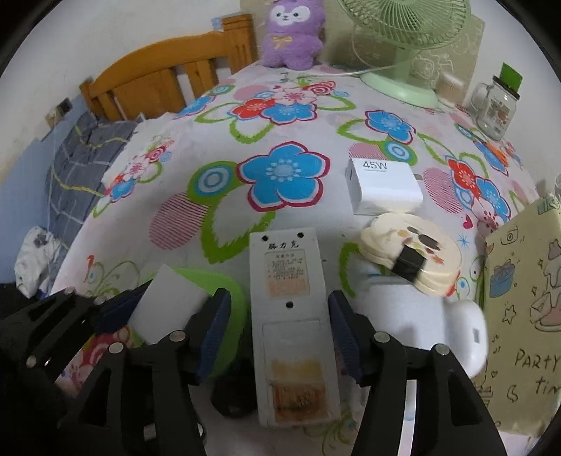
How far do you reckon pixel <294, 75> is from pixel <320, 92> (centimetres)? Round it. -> It's about 10 centimetres.
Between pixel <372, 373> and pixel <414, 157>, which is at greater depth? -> Pixel <414, 157> is the more distant one.
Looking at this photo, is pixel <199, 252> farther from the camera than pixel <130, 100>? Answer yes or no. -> No.
